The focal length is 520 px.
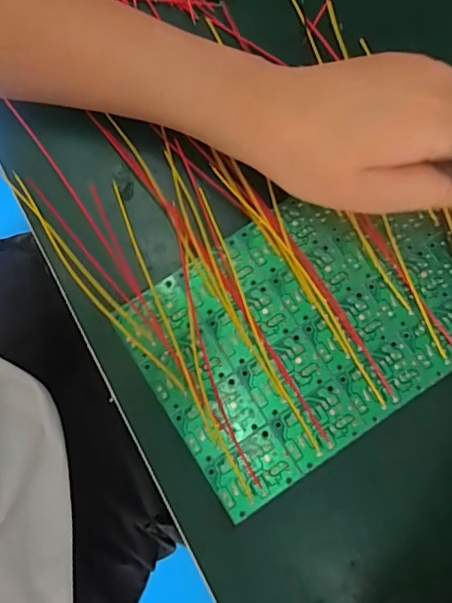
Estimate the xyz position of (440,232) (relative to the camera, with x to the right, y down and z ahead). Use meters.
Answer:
(0.098, -0.036, 0.254)

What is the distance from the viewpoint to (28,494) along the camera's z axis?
35.4cm

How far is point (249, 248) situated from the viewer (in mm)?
245

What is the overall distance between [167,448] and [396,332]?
121mm

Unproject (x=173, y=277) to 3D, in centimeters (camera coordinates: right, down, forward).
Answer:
(-2.6, -1.4, 24.1)

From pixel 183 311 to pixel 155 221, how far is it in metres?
0.049

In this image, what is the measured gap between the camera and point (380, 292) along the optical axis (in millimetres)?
251

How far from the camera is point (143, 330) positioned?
23.9 cm

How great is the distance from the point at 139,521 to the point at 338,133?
12.01 inches

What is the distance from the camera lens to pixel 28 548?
34.5 centimetres

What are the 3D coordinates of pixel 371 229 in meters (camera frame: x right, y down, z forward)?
(0.066, -0.037, 0.250)

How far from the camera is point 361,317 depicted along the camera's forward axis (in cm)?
25.0

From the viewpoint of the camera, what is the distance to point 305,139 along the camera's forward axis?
0.201 meters

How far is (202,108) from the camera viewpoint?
8.29 inches

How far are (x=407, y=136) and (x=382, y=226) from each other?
0.067 m

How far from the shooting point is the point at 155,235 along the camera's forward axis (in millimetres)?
255
